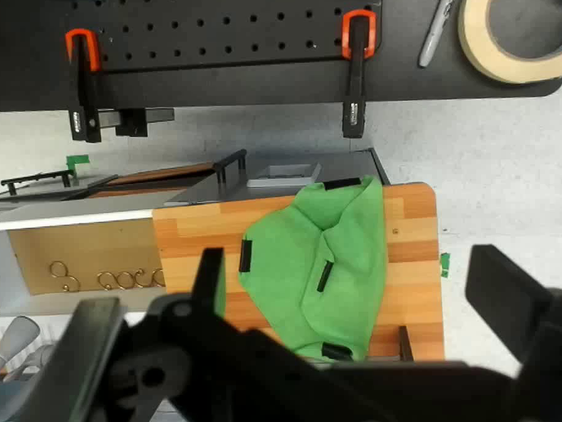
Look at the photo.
<question>Tell me if the cloth located at (x=281, y=256) is farther away than pixel (x=40, y=115). (Y/N)</question>
<answer>N</answer>
<question>Tell me if pixel (x=451, y=215) is farther away than pixel (x=176, y=380). (Y/N)</question>
<answer>Y</answer>
<question>Tell me if pixel (x=410, y=274) is farther away than pixel (x=164, y=78). (Y/N)</question>
<answer>Y</answer>
<question>Tell me if pixel (x=53, y=97) is farther away than pixel (x=187, y=322). (Y/N)</question>
<answer>Y</answer>
